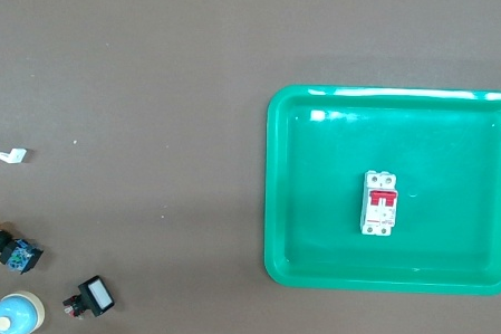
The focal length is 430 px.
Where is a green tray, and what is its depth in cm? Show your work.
Position in the image: (447, 250)
Opposite edges: (393, 290), (400, 88)
Span in pixels = √((400 - 393)² + (290 - 88)²) = 202 px
Actual span ≈ 26.3 cm
Distance from the camera = focal length · actual span / span in pixels = 430 · 26.3 / 202 = 56.0 cm
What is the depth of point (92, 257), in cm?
61.5
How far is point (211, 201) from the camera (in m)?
0.596
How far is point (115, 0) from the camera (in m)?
0.566
